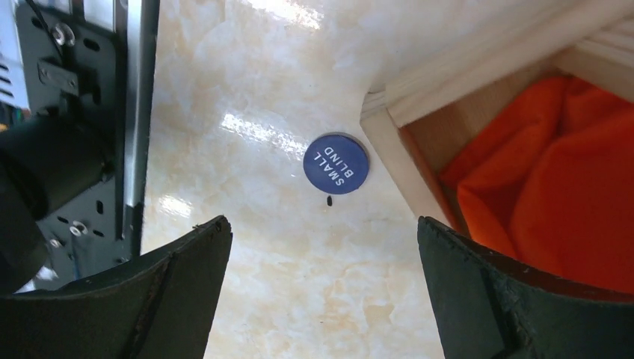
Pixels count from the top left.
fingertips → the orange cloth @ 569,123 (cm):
13.9
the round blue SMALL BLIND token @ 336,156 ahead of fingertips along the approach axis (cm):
8.1
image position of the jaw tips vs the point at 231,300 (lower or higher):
higher
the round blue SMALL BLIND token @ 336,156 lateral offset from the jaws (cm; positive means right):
1.0
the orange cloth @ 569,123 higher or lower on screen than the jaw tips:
higher
